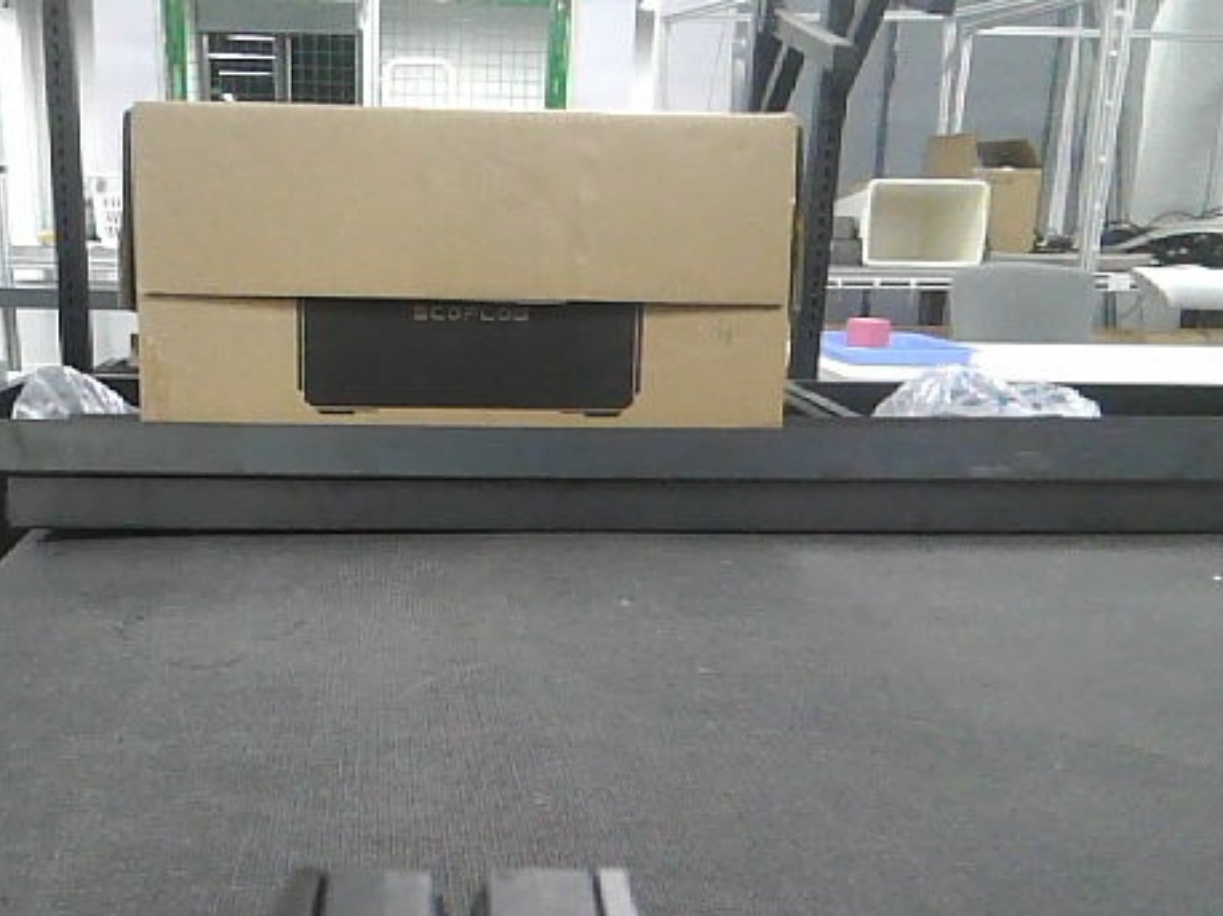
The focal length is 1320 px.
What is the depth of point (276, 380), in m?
0.91
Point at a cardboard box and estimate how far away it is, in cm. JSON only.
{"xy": [377, 265], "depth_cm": 89.7}
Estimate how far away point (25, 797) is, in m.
0.53
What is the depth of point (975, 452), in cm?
93.5
